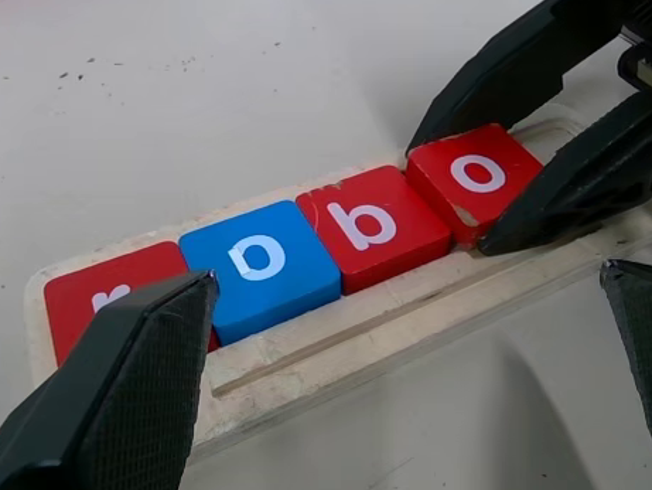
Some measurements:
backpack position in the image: not in the image
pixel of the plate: no plate in this image
